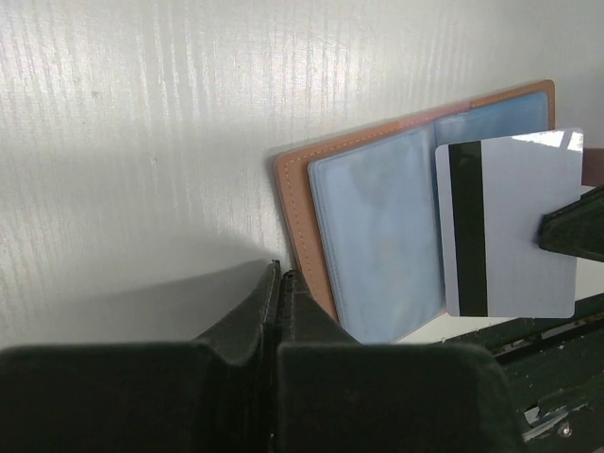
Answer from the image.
Could you estimate how far the spot at (299, 126) is from the camera?
A: 2.9 centimetres
B: 6.4 centimetres
C: 14.0 centimetres
D: 1.3 centimetres
Answer: C
The spot at (510, 257): less than 7.1 centimetres from camera?
A: No
B: Yes
Answer: A
How far off is the spot at (531, 45) from whoever took this picture?
A: 18.1 centimetres
B: 11.9 centimetres
Answer: A
